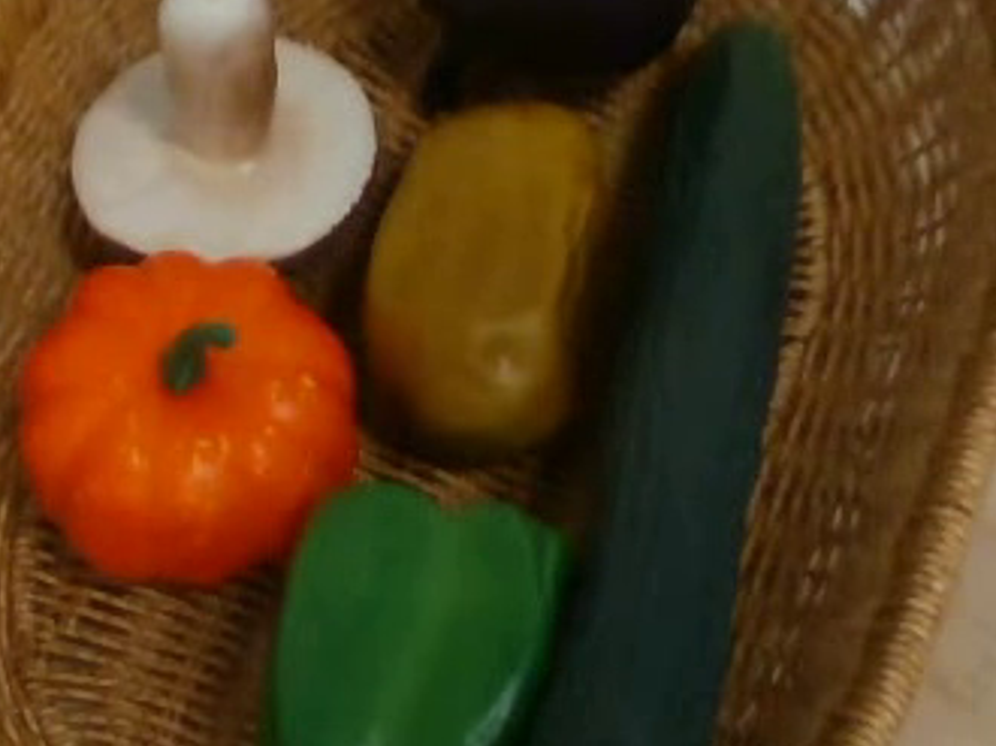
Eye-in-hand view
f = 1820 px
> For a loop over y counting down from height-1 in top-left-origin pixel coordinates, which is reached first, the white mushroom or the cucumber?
the cucumber
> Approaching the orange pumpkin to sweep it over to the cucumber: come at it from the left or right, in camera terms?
left
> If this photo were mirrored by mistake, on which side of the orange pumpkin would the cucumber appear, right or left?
left
